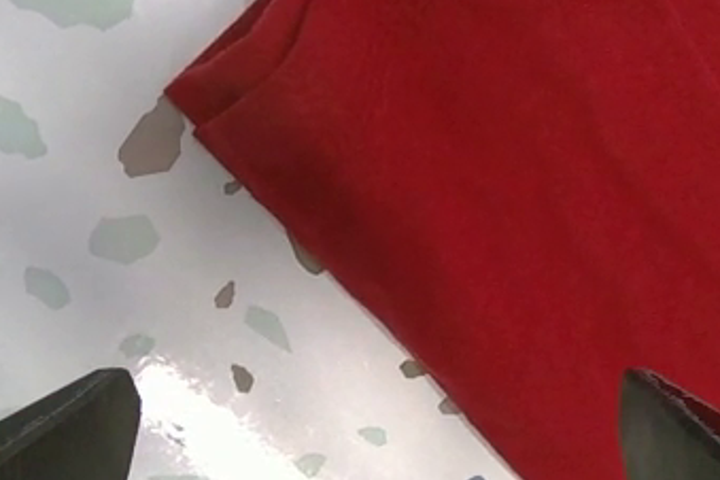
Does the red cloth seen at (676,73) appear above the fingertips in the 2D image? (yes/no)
yes

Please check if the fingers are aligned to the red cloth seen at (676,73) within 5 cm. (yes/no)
no

